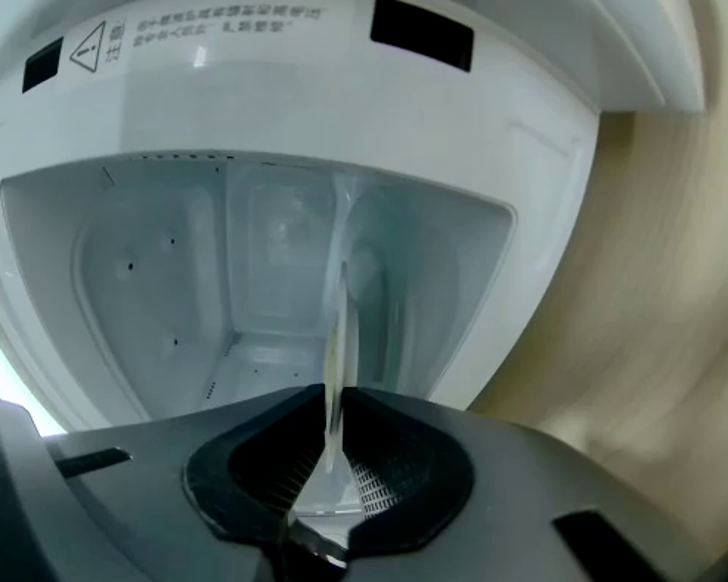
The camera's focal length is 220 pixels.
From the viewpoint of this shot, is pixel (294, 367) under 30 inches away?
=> yes
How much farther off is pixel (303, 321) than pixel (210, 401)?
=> 5 inches
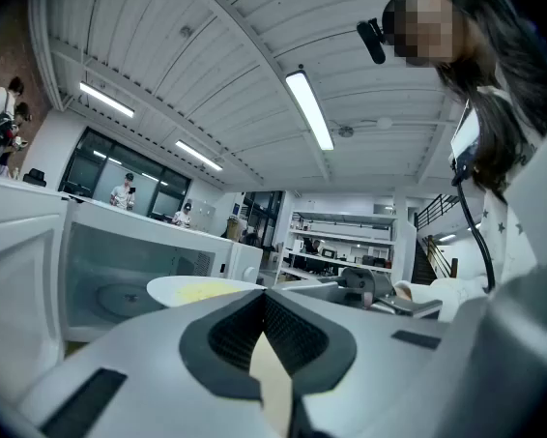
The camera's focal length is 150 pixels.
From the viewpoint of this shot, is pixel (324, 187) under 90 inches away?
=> no
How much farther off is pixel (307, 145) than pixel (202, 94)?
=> 32 inches
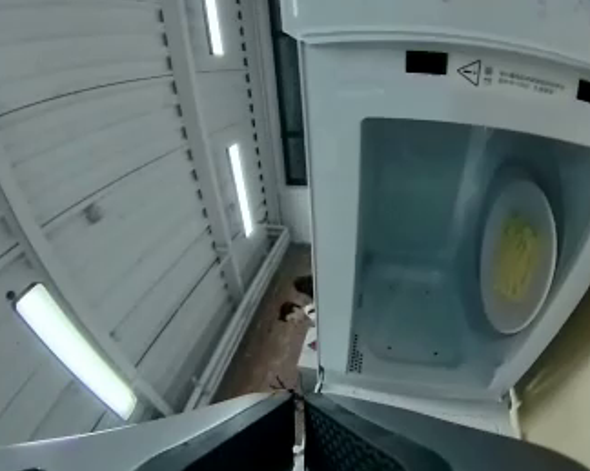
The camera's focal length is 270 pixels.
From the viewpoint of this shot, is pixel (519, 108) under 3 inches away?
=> no
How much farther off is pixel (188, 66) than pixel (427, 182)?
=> 74 inches
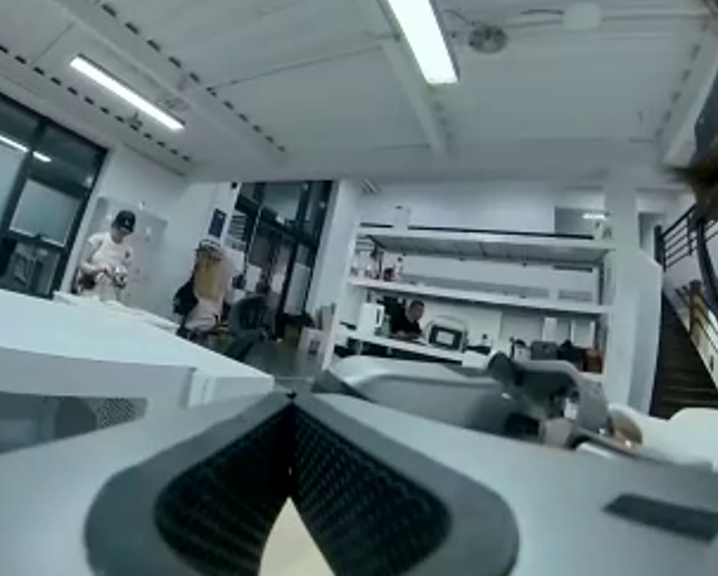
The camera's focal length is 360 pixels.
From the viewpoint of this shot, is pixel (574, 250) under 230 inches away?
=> yes
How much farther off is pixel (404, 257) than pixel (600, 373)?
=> 41 inches
